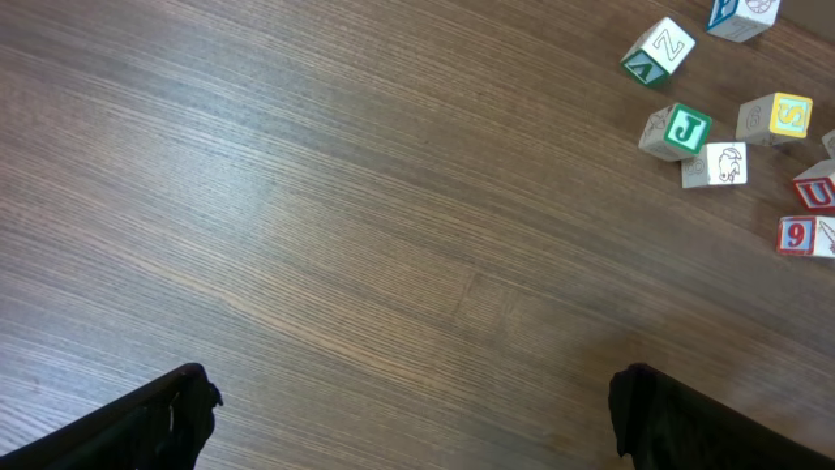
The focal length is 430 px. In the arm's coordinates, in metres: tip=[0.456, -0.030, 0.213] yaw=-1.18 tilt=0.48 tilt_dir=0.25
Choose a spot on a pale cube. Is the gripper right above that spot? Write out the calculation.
Pale cube: at (666, 45)
Where the gripper would land: (395, 285)
Error right in the image: about 0.193 m
Error up in the image: about 0.178 m
Image right, in the arm's axes = (cos(yaw), sin(yaw)) = (cos(-1.18), sin(-1.18)) = (0.381, -0.925)
Image up, in the arm's axes = (-sin(yaw), cos(yaw)) = (0.925, 0.381)
Move = error right * image right + error up * image up = 0.193 * (0.381, -0.925) + 0.178 * (0.925, 0.381) = (0.238, -0.111) m
New position = tip + move = (0.456, -0.030) + (0.238, -0.111) = (0.694, -0.141) m
Distance to move = sqrt(0.238^2 + (-0.111)^2) = 0.263 m
Lined up (within 0.02 m)? 0.263 >= 0.02, so no
